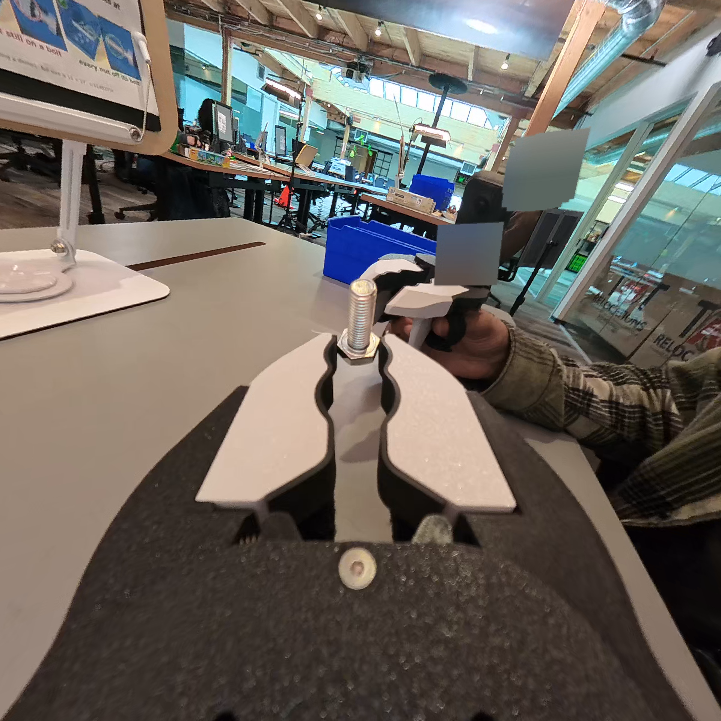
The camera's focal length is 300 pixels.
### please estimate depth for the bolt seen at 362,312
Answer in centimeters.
~10.8 cm.

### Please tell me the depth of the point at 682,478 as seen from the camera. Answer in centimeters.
~28.2 cm.

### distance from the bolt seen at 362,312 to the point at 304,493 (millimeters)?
~63 mm.

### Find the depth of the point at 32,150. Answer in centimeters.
~350.3 cm.

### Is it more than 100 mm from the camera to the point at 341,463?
Yes.

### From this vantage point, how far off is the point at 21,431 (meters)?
~0.182 m.

